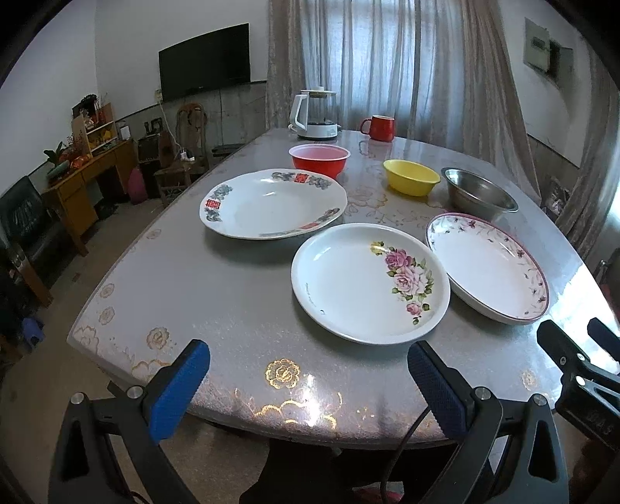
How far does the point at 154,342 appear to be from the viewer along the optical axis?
0.608ft

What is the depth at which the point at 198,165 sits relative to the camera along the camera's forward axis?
1.912m

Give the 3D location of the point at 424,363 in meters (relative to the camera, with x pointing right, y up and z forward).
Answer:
(0.049, -0.039, 0.086)

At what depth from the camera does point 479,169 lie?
62.5cm

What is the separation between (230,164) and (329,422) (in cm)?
56.3

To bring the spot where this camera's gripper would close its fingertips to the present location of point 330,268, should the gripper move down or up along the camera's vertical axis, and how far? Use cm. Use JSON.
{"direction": "up", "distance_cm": 3.7}

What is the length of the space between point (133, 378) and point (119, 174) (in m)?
2.888

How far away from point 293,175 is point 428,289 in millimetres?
271

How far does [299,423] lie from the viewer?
0.476ft

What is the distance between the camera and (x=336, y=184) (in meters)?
0.331

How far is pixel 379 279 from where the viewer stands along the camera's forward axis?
0.771 ft

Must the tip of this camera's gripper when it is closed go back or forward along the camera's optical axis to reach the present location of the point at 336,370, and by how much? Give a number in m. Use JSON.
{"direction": "forward", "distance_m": 0.045}

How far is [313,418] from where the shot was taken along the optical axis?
0.483 ft

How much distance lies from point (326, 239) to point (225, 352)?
0.154 metres

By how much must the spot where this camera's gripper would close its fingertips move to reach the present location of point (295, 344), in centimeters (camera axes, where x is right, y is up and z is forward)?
(-1.1, -2.6, 6.2)

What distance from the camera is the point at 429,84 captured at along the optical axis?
1.245 meters

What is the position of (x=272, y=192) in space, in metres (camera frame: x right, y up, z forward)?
(-0.057, 0.124, 0.363)

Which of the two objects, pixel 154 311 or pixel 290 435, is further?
pixel 154 311

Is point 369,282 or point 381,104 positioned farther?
point 381,104

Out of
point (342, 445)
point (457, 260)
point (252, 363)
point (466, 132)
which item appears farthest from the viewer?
point (466, 132)

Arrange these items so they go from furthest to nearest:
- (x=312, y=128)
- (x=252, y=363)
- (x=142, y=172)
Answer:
(x=142, y=172)
(x=312, y=128)
(x=252, y=363)

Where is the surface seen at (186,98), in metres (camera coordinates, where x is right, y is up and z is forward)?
(-1.173, 1.665, 1.636)

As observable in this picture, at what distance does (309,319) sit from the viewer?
21.0cm

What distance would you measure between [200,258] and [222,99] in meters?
2.193

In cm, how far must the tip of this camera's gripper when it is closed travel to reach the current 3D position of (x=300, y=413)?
7.1

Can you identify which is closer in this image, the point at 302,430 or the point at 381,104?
the point at 302,430

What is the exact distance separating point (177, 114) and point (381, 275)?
8.307 feet
